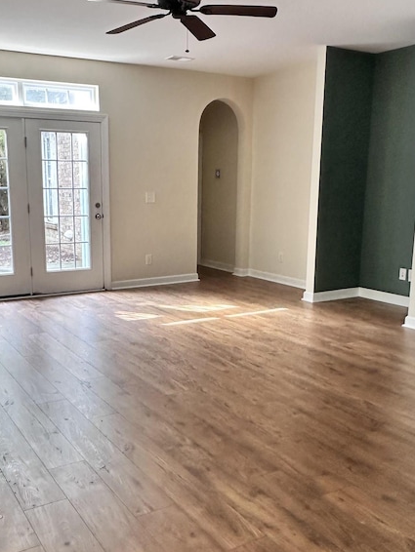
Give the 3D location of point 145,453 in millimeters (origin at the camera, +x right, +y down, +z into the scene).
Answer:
(-302, 874, 2603)

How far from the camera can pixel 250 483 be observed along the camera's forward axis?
7.80ft

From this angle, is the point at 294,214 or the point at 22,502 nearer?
the point at 22,502

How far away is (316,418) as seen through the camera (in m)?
3.08

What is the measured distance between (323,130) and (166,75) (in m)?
2.19

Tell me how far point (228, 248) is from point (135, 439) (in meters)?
5.58

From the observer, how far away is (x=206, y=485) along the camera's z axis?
2345 mm

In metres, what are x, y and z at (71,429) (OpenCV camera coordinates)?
(-0.73, 0.83, 2.85)

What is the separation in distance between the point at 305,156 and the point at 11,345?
4.28 meters

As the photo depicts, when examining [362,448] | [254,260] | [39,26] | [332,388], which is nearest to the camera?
[362,448]

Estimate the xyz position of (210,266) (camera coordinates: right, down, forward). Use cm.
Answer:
(4, -14, 858)

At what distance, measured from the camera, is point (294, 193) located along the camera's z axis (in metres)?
7.02

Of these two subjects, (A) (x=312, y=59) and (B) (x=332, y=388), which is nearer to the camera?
(B) (x=332, y=388)

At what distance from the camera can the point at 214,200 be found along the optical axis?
8.37 meters

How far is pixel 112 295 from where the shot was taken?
640 cm

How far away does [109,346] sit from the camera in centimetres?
434

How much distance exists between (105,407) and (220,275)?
4.85m

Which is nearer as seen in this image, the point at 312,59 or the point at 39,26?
the point at 39,26

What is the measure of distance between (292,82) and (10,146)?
352 centimetres

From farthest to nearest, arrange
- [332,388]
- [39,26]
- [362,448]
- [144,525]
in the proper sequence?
[39,26] → [332,388] → [362,448] → [144,525]

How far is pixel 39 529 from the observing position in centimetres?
200

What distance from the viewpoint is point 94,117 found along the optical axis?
6341 millimetres

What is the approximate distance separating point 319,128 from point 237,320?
231 cm
